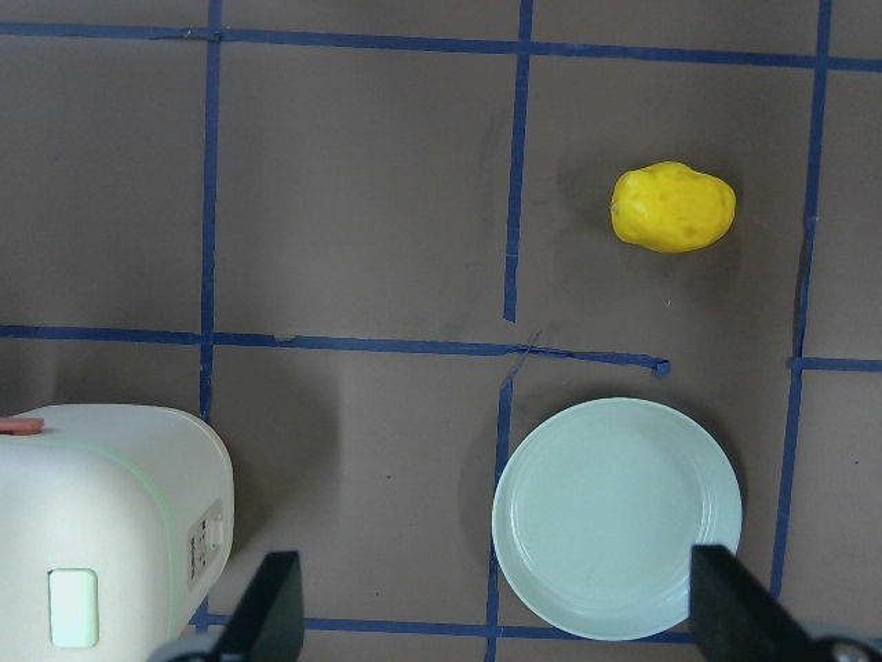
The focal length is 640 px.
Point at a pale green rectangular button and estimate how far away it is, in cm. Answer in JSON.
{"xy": [72, 586], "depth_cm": 34.1}
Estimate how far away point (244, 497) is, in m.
0.53
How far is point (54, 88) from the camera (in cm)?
49.9
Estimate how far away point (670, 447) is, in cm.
51.8
